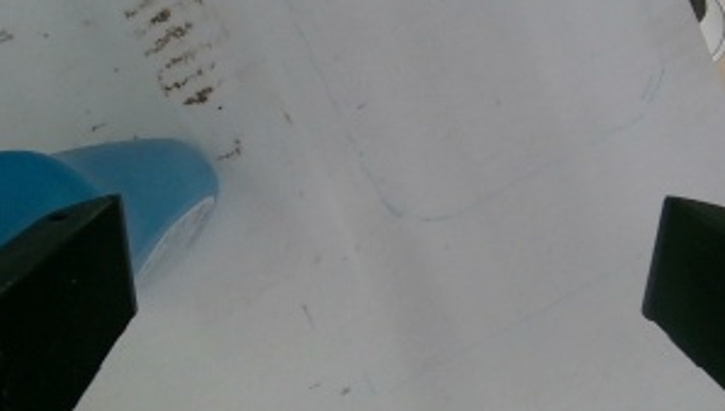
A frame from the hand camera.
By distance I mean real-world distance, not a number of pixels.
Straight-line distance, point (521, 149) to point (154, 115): 19.8 centimetres.
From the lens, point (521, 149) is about 29.4 centimetres away.
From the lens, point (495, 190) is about 29.5 centimetres away.
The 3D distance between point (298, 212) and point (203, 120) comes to 7.0 centimetres.
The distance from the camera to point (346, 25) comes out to 27.5 centimetres.
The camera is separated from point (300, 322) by 29.0 centimetres.
